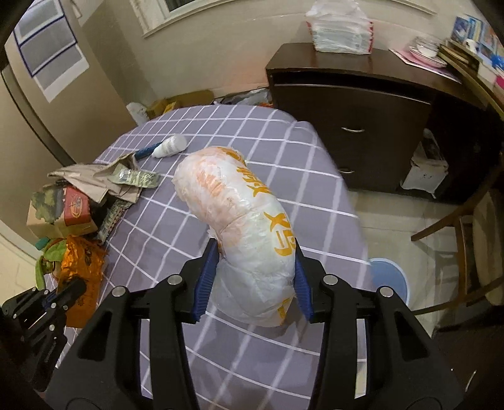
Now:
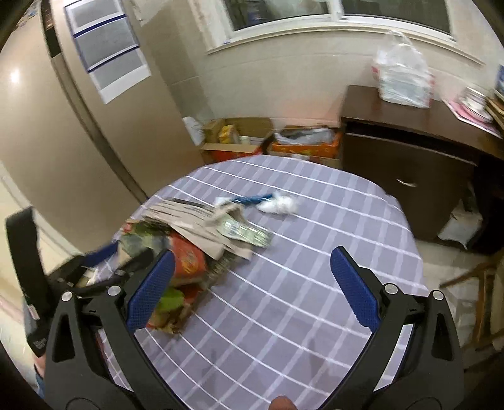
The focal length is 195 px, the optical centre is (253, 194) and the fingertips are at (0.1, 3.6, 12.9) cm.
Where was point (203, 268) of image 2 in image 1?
[87, 212]
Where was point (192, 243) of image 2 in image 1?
[80, 190]
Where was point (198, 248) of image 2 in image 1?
[84, 194]
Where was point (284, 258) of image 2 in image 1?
[167, 196]
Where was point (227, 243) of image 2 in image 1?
[116, 189]
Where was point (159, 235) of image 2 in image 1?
[58, 189]
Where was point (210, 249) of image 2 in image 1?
[94, 194]
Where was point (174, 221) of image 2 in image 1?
[70, 174]
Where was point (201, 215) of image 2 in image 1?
[98, 169]
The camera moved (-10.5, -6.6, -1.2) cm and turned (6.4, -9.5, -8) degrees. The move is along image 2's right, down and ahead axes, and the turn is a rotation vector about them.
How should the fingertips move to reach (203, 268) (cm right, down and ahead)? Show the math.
Same point in image 1: (87, 212)
Lens distortion: too large to triangulate
Depth by eye ~ 19.8 cm
Right of the camera ~ -5.4 cm
Down from the camera ~ 8.1 cm
From the fingertips = (right, down, depth) - fingertips = (-5.4, 8.1, 19.8) - (0.1, 3.6, 12.9) = (-5.5, 4.5, 6.9) cm
Between the fingers? no
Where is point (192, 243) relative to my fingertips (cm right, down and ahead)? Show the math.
Same point in image 1: (80, 190)
Lens distortion: too large to triangulate
Depth by eye ~ 20.5 cm
Right of the camera ~ -6.8 cm
Down from the camera ~ 5.5 cm
From the fingertips = (right, down, depth) - fingertips = (-6.8, 5.5, 20.5) - (0.1, 3.6, 12.9) = (-6.9, 1.9, 7.6) cm
Between the fingers? no
